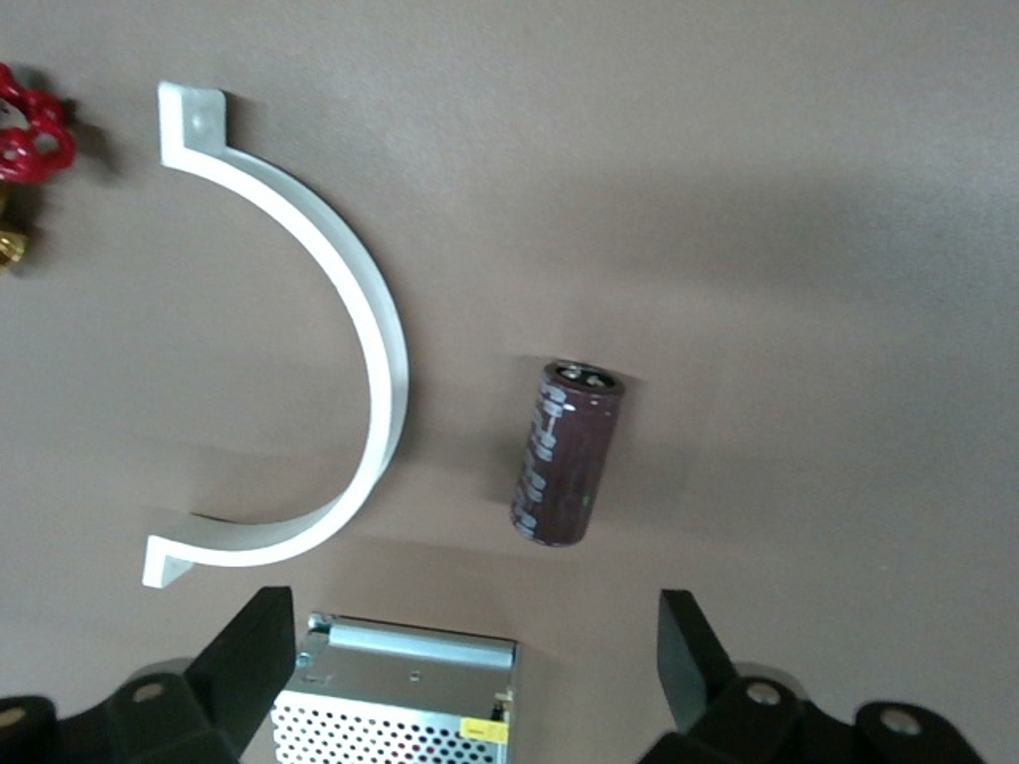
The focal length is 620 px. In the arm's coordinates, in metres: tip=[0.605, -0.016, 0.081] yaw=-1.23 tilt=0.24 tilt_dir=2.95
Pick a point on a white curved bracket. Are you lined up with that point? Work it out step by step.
White curved bracket: pixel (376, 343)
Going straight down, the gripper lands at: (508, 504)
Error right in the picture: about -0.043 m
Error up in the picture: about 0.062 m
Picture right, in the arm's axes = (cos(yaw), sin(yaw)) = (cos(-1.23), sin(-1.23)) = (0.334, -0.942)
Picture up, in the arm's axes = (-sin(yaw), cos(yaw)) = (0.942, 0.334)
Move = error right * picture right + error up * picture up = -0.043 * (0.334, -0.942) + 0.062 * (0.942, 0.334) = (0.044, 0.061) m
New position = tip + move = (0.605, -0.016) + (0.044, 0.061) = (0.649, 0.045) m
Length of the move = sqrt(0.044^2 + 0.061^2) = 0.075 m
Lined up (within 0.02 m)? 0.075 >= 0.02, so no
